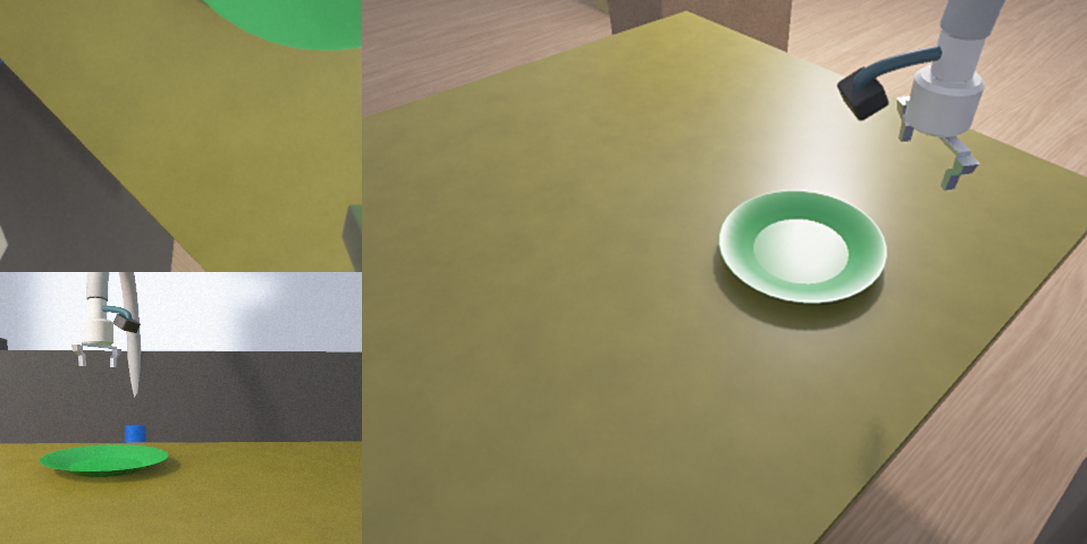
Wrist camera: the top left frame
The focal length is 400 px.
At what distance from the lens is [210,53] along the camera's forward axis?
0.959 ft

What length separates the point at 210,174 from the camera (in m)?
0.360

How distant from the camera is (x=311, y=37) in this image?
0.846ft

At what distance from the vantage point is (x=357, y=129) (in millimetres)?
322

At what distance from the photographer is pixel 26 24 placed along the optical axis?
291mm

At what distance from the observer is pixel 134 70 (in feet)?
1.003

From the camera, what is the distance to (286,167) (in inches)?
13.80

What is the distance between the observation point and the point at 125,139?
1.129ft

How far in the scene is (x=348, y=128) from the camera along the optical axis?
1.057ft
